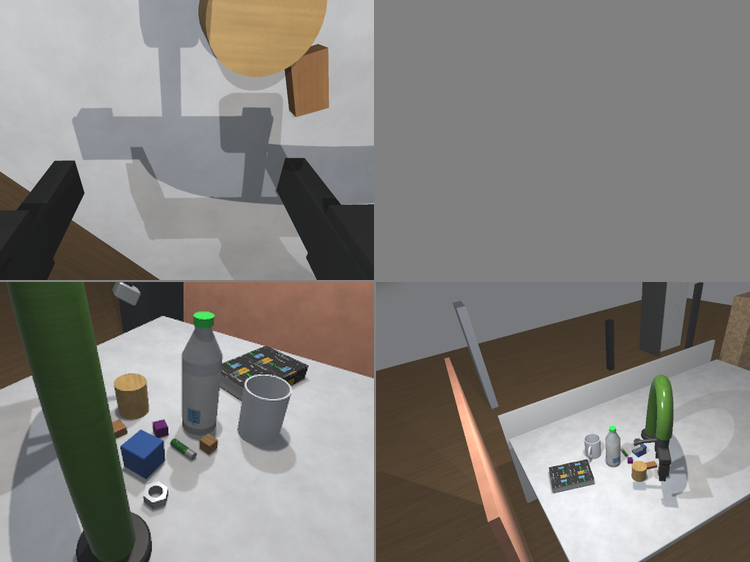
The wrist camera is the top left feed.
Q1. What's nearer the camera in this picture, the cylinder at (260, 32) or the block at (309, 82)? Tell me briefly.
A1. The closer one is the cylinder.

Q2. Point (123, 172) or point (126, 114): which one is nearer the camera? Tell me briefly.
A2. Point (126, 114), by the look of it.

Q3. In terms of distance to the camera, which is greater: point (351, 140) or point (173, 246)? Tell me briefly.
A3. Point (173, 246) is the farther one.

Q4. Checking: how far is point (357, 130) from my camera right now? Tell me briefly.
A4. Roughly 23.2 centimeters from the viewpoint.

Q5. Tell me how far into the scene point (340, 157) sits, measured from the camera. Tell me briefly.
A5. Around 24.9 centimeters.

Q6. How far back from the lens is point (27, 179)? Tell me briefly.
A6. Approximately 25.9 centimeters.

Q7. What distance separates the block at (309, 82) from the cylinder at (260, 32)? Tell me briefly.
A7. About 8.9 centimeters apart.

